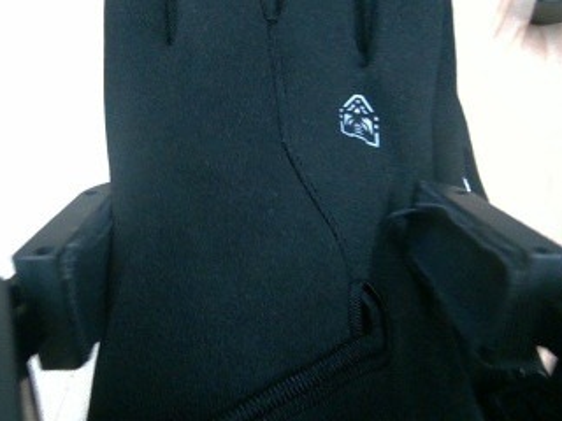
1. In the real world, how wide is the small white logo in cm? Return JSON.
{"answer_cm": 1.0}
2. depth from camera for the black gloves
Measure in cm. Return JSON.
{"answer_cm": 8.7}
